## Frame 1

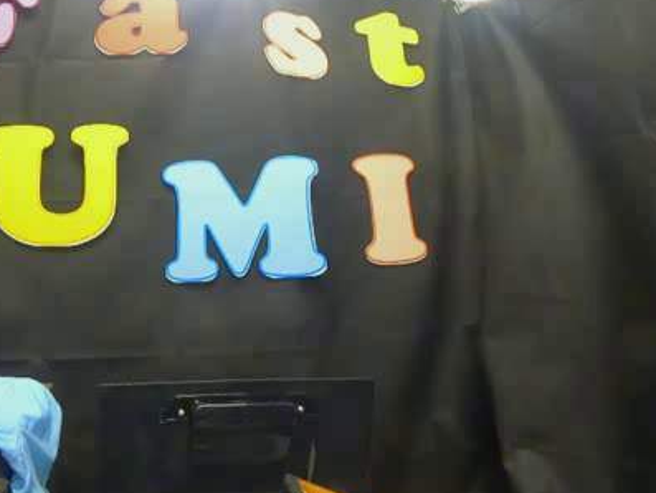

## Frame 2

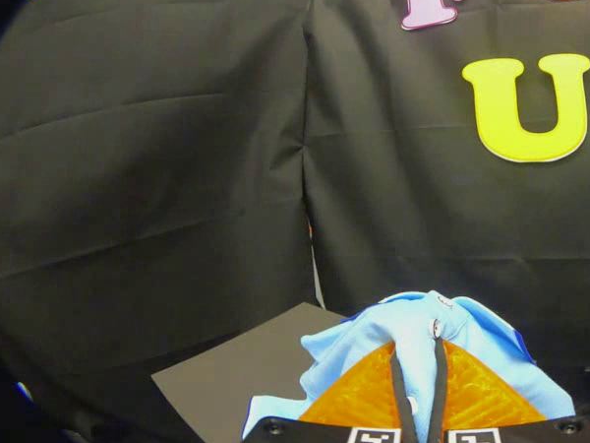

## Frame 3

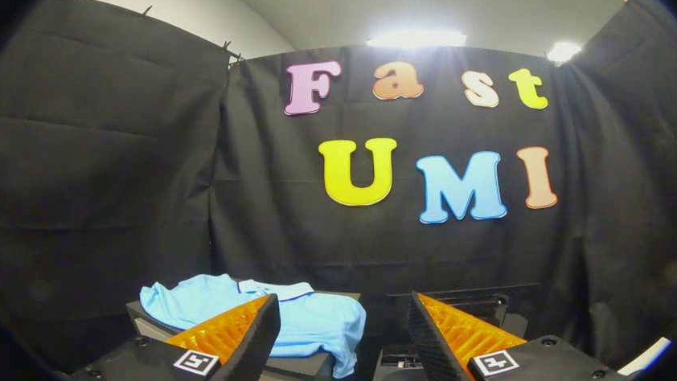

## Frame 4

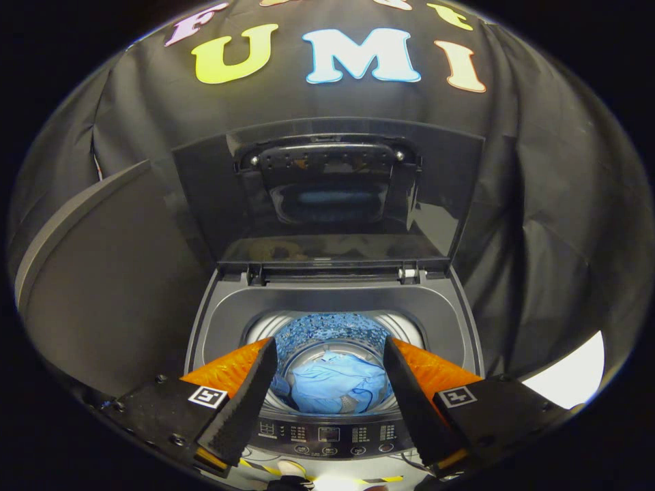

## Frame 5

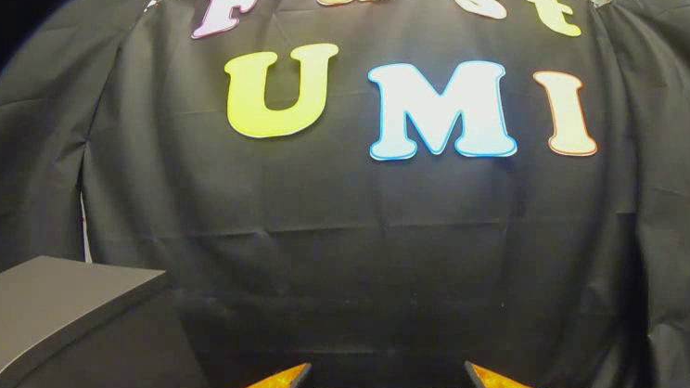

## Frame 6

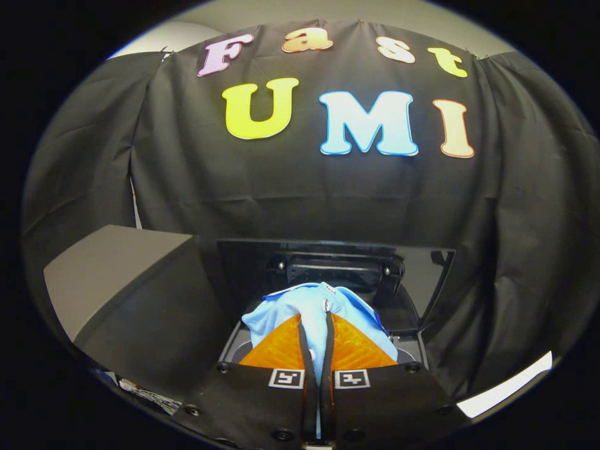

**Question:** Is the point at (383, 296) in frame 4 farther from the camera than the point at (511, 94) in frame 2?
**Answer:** No.

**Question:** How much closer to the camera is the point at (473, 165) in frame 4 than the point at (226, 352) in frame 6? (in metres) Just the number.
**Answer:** 0.08

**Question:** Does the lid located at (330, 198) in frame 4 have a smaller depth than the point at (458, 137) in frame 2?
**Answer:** Yes.

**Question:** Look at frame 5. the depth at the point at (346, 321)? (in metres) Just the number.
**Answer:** 0.72

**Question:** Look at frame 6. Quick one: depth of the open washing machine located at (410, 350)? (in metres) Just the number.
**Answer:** 0.26

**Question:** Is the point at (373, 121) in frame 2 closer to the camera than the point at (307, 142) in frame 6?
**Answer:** No.

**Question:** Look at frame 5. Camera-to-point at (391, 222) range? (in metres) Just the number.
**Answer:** 0.70

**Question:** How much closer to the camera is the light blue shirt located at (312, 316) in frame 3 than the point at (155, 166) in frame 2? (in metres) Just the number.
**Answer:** 0.40

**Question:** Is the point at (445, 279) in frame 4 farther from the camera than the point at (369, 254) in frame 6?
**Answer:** Yes.

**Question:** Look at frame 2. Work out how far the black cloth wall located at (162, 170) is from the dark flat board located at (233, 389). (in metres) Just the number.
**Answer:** 0.65

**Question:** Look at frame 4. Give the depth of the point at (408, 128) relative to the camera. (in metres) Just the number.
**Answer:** 0.18

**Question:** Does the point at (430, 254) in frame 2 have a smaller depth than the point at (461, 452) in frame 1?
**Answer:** Yes.

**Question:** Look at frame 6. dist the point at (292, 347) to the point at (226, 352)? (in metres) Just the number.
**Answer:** 0.29

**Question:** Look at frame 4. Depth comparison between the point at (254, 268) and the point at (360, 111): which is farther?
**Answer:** point at (360, 111)

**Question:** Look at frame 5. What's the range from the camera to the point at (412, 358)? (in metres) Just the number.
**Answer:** 0.68

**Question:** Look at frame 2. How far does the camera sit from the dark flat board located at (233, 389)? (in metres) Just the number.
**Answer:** 0.33

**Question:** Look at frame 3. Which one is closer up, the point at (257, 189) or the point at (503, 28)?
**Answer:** point at (257, 189)

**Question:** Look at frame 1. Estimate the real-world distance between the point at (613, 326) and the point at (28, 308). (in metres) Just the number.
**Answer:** 1.22

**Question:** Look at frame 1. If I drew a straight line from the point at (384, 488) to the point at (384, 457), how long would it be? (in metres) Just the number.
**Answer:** 0.10

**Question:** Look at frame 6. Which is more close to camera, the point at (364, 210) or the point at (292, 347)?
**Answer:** point at (292, 347)

